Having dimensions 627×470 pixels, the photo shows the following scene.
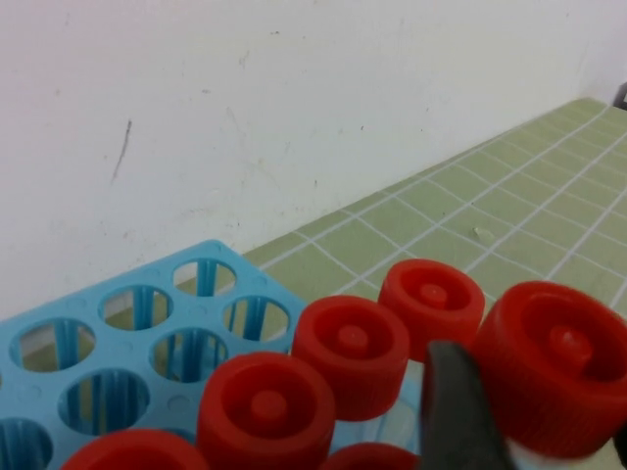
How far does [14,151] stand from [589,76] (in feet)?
2.01

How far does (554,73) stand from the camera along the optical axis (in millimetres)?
569

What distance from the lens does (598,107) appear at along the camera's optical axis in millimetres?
681

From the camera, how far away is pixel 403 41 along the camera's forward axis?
360mm

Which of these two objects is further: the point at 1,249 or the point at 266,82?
the point at 266,82

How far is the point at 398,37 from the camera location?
1.166 feet

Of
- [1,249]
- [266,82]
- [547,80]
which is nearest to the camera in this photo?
[1,249]

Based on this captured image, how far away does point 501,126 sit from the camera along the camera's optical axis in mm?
532

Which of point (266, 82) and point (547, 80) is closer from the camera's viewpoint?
point (266, 82)

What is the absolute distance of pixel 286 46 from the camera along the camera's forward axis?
29.2 cm

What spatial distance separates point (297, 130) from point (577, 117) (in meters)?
0.42

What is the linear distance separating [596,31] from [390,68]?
0.35 m

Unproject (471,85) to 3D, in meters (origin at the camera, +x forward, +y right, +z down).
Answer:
(0.450, 0.117, -0.120)

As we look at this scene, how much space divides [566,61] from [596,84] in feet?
0.41

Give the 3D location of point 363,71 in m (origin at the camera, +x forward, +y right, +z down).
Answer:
(0.347, 0.028, -0.100)

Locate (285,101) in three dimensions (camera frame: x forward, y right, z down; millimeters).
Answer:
(309, -16, -74)

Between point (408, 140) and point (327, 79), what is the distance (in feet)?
0.37

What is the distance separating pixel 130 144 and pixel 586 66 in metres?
0.54

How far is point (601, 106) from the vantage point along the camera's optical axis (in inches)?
26.97

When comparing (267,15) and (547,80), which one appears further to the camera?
(547,80)

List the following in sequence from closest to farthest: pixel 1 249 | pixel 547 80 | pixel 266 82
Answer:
pixel 1 249, pixel 266 82, pixel 547 80

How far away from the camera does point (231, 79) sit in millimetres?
276

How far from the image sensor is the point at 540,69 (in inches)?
21.17
